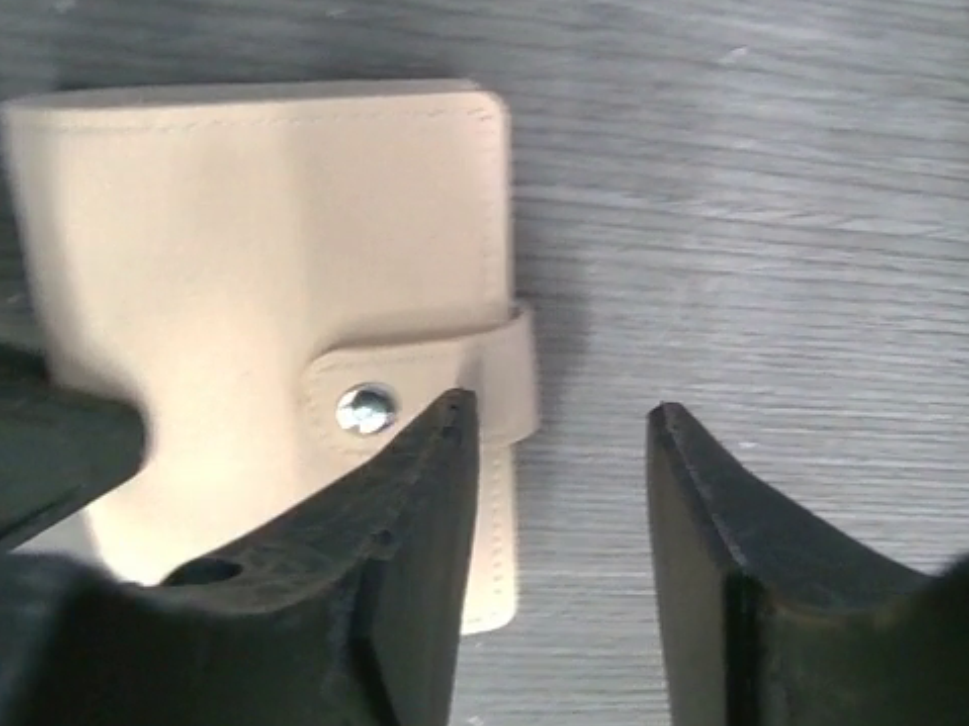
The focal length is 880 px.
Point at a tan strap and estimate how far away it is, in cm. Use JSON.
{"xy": [480, 360], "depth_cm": 15.3}
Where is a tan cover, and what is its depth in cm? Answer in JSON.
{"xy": [266, 227], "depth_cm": 13.9}
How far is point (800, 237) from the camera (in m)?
0.179
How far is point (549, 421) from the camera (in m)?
0.183
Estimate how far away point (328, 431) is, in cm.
15.2
